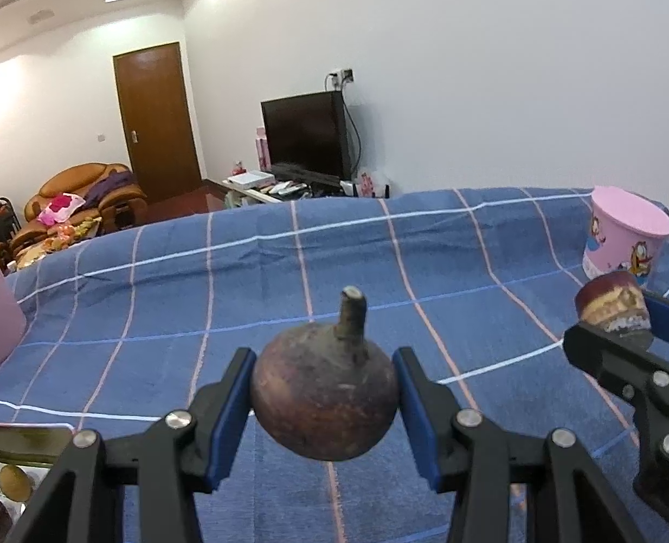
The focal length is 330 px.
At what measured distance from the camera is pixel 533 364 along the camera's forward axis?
0.194 meters

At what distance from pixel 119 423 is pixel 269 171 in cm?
217.0

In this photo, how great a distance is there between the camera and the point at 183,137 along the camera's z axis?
3726 millimetres

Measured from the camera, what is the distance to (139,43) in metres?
2.836

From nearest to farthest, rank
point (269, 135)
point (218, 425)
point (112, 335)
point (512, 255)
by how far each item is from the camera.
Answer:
point (218, 425), point (112, 335), point (512, 255), point (269, 135)

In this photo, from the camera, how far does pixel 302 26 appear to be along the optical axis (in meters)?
1.512

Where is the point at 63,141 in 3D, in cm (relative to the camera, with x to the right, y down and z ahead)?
(-317.5, -154.5, 270.0)

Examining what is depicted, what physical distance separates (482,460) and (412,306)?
21.2cm

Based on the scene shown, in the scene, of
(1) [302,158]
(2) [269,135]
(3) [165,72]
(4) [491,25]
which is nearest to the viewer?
(4) [491,25]

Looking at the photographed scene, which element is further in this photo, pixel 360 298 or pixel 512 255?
pixel 512 255

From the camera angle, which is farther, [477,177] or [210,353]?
[477,177]

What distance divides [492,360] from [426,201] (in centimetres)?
18.2

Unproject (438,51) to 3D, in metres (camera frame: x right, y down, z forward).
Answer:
(0.392, -0.809, 0.982)

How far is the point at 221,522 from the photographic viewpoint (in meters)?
0.123

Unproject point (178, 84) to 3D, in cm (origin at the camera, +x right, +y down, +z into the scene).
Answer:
(-197.2, -240.6, 340.0)

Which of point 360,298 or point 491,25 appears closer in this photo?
point 360,298

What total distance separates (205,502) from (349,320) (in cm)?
13.3

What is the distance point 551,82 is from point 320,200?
2.960 feet

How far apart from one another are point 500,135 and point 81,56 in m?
4.401

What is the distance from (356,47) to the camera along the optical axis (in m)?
1.289

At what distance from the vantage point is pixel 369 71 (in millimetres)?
1303

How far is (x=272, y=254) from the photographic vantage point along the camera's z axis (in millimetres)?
305

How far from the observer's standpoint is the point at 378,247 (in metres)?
0.307
